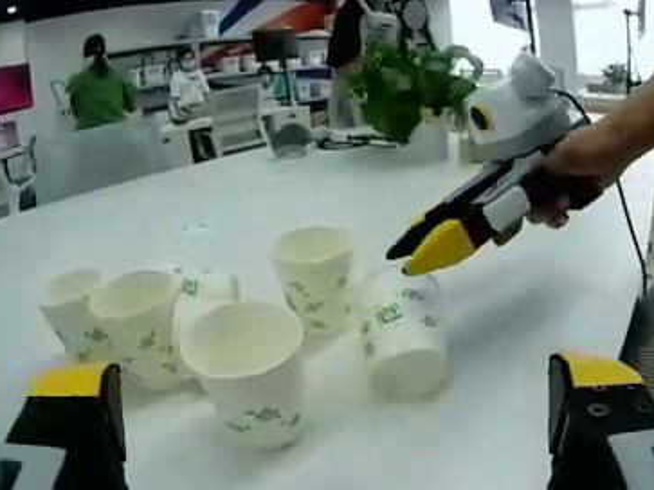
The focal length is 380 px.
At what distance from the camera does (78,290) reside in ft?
0.917

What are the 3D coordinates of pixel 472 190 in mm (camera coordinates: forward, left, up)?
(326, -132, 47)

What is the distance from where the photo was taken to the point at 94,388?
3.42 inches

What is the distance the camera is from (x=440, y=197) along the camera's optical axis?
646 mm

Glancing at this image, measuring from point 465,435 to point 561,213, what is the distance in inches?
7.94

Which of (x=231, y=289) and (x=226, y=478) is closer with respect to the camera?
(x=226, y=478)

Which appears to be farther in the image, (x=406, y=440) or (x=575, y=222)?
(x=575, y=222)

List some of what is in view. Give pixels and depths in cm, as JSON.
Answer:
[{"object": "potted green plant", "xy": [415, 90], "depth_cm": 78.5}]

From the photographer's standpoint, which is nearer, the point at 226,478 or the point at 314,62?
the point at 226,478

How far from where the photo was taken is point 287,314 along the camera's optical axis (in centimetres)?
23.8

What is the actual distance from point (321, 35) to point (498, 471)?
669.0 cm

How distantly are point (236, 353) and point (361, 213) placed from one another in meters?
0.414

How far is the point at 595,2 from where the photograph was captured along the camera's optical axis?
11.849 feet

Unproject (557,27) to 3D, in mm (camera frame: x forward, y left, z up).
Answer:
(4256, -3504, 3112)

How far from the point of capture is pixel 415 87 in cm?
78.2

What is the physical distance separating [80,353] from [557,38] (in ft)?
20.624

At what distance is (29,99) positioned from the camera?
81.71 inches

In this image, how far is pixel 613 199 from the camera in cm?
52.0
